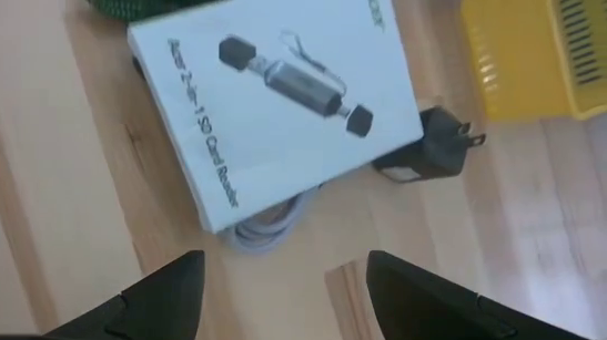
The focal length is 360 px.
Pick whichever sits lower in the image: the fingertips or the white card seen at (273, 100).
In the image, the fingertips appear lower than the white card seen at (273, 100).

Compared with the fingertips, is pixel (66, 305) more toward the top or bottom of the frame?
Pixel (66, 305) is nearer the bottom of the frame than the fingertips.

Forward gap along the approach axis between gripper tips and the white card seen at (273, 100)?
Close to 2 in.

